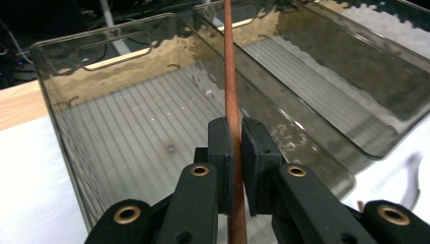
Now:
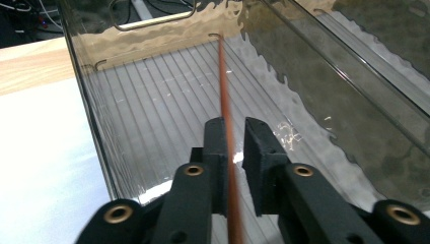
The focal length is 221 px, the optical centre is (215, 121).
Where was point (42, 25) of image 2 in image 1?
[18, 66]
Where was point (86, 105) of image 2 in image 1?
[58, 136]
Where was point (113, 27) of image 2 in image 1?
[81, 69]
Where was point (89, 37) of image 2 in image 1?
[61, 78]
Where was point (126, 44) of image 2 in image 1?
[94, 81]
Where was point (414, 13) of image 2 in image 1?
[328, 35]
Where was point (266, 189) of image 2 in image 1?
on the gripper
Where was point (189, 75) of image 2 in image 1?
[151, 102]
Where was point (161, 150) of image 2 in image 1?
[129, 167]
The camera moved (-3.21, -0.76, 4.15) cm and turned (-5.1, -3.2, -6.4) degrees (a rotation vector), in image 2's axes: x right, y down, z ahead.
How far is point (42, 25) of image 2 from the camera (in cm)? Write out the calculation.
Same point in image 1: (18, 66)
Lens distortion: small
Without the rotation = (18, 66) rotated by (5.1, 3.2, 6.4) degrees = (42, 27)
Parallax in y = 27 - 25 = 2 px, too small to triangulate
Estimated depth ≈ 119.0 cm
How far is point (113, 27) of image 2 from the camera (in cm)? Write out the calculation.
Same point in image 1: (81, 69)
Lens distortion: small
Without the rotation = (81, 69) rotated by (5.1, 3.2, 6.4) degrees = (102, 36)
Parallax in x = 102 - 113 = -11 px
Pixels from centre = 102 - 215 = -113 px
Depth = (focal length * move right - pixels from centre * move ahead) / parallax = (221 * (-3.21) - (-113) * 4.15) / (-11) = (-709.41 - (-468.95)) / (-11) = -240.46 / (-11) = 21.9 cm
